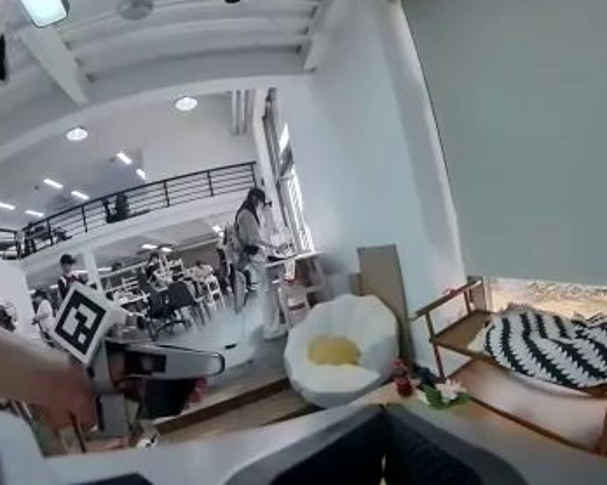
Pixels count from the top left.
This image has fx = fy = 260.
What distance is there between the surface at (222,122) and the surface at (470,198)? Around 8.01 m.
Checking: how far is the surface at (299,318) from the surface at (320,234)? That's roughly 1.03 m.
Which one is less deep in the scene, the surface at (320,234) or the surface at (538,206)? The surface at (538,206) is closest.
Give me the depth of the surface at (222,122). About 7.76 m.
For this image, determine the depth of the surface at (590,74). 0.48 m from the camera.
